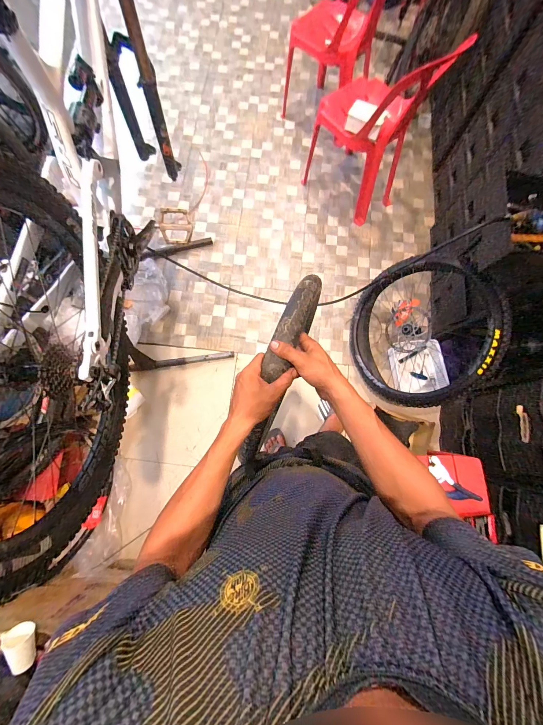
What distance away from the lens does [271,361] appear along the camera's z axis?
18.27 inches

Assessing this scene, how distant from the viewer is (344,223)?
1.695 metres

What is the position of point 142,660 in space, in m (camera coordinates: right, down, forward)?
(-0.084, 0.193, 0.183)

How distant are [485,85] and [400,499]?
2009 mm

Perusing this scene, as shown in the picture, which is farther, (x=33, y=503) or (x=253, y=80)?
(x=253, y=80)

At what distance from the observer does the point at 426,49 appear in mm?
1677

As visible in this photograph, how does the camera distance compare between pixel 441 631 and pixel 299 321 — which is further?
pixel 299 321

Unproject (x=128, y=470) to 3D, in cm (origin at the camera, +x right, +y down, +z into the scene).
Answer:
(-69.1, 51.8, 135.6)

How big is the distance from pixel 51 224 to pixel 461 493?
1.288 metres

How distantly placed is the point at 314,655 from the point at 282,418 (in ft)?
4.168

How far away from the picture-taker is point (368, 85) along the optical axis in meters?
1.387

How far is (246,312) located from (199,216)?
2.254 ft

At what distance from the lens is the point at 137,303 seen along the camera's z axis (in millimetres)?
1507

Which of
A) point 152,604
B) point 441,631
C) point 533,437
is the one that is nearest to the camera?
point 441,631

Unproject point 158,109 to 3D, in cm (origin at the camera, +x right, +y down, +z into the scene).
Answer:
(-39.2, -87.8, 97.6)

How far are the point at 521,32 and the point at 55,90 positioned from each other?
5.949 ft

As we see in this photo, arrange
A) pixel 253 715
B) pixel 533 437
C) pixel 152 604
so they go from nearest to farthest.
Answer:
pixel 253 715, pixel 152 604, pixel 533 437

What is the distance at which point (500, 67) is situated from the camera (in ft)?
4.202

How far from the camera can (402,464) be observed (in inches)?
16.26

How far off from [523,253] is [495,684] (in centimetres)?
126.9

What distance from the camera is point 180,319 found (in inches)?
61.12

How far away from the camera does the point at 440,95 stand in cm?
173.6

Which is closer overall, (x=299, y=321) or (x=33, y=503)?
(x=299, y=321)
